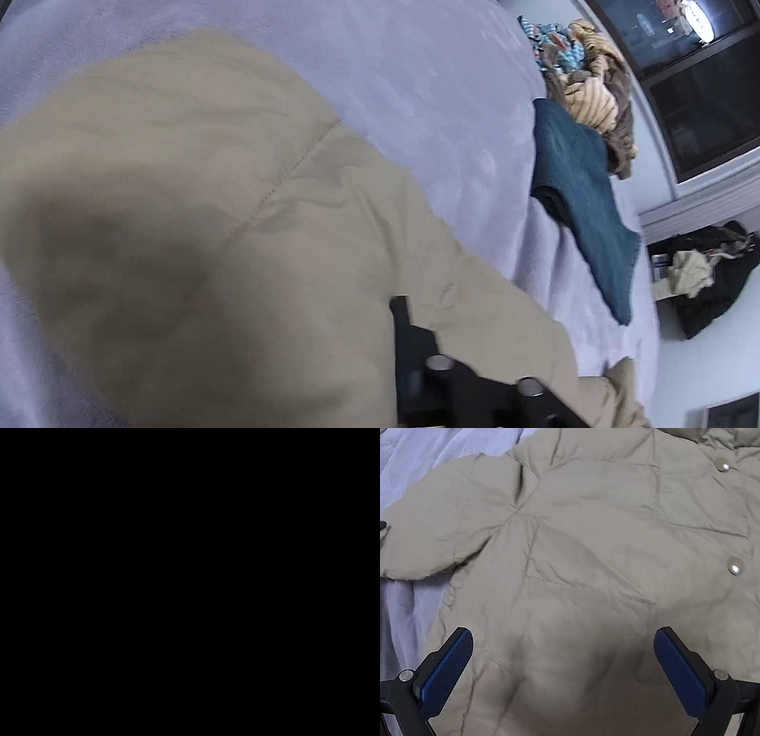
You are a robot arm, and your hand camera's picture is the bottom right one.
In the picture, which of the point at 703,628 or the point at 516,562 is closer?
the point at 703,628

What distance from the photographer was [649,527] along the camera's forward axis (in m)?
0.178

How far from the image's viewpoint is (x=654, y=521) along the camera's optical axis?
0.587ft

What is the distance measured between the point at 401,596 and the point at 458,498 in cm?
17.0

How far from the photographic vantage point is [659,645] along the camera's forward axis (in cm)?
10.4

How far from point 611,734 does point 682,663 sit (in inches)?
4.79

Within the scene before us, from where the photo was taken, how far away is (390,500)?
0.332m

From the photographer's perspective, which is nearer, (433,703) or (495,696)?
(433,703)

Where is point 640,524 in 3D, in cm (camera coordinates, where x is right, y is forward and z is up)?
(6.3, 18.0, 5.1)

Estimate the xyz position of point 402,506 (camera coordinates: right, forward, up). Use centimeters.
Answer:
(-30.6, 28.4, 13.2)

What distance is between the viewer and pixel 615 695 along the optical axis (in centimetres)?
15.8

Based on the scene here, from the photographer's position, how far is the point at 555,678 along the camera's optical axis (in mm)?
169

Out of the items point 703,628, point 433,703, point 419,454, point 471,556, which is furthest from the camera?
point 419,454

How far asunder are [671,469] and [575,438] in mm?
123

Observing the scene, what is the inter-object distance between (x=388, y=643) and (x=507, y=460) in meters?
0.340

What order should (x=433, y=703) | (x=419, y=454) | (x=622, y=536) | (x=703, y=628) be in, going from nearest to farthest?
(x=433, y=703) → (x=703, y=628) → (x=622, y=536) → (x=419, y=454)

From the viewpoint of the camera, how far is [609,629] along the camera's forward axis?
169 millimetres

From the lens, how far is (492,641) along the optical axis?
194 millimetres

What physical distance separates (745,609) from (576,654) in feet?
0.488

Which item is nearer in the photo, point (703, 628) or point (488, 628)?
point (703, 628)

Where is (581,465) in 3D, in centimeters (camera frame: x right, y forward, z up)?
(1.4, 21.3, 12.9)

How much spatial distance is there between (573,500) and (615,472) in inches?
2.15

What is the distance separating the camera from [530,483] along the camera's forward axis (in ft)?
0.756
